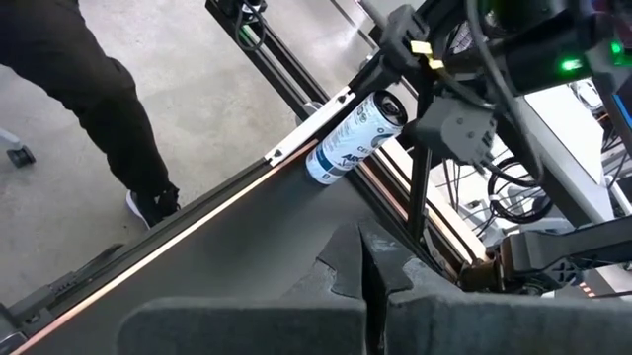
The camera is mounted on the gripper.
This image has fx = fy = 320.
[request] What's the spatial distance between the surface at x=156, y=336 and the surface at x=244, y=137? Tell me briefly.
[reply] Around 58.9 inches, point to point.
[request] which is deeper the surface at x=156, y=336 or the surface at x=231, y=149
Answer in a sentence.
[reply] The surface at x=231, y=149 is more distant.
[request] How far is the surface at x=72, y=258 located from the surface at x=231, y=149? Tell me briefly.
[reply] About 26.9 inches.
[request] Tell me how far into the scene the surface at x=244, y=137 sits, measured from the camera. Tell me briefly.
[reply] Roughly 58.4 inches from the viewpoint.
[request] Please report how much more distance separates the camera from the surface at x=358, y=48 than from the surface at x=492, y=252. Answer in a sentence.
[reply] It's 71.5 inches farther away.
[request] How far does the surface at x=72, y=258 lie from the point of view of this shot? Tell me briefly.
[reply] Close to 38.2 inches.
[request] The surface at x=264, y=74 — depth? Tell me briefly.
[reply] Close to 20.3 inches.
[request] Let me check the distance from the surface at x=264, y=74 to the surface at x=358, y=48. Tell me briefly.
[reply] About 80.9 inches apart.
